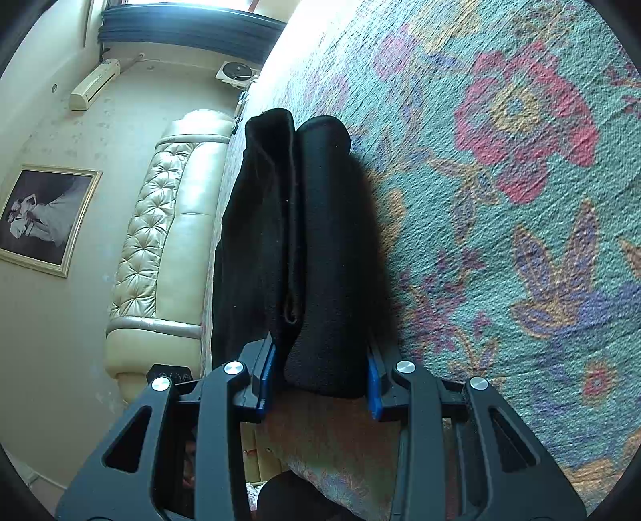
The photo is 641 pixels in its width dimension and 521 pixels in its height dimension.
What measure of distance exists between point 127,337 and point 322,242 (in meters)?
1.356

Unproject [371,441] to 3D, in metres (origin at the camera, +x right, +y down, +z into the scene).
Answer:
(0.030, 0.106, 0.114)

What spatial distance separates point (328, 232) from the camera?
110mm

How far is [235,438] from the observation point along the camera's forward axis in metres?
0.051

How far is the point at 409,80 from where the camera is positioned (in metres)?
0.134

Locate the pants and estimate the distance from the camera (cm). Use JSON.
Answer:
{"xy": [317, 241], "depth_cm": 11.0}

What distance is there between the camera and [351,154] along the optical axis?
0.632ft

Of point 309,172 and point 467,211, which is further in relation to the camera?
point 309,172

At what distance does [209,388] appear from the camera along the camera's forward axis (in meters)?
0.066

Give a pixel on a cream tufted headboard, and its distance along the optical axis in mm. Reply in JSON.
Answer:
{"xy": [160, 241], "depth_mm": 1206}

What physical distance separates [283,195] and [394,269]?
0.240 ft

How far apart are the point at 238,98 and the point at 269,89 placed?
1.995 meters

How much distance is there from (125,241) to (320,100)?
1.493 m

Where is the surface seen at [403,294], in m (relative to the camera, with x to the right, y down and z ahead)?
(0.044, 0.019, 0.127)

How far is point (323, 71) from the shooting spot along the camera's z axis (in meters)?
0.282

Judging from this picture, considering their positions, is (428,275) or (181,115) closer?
(428,275)

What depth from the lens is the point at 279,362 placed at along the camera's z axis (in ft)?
0.338

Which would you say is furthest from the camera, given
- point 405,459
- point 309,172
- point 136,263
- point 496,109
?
point 136,263

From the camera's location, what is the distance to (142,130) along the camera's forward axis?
5.123ft
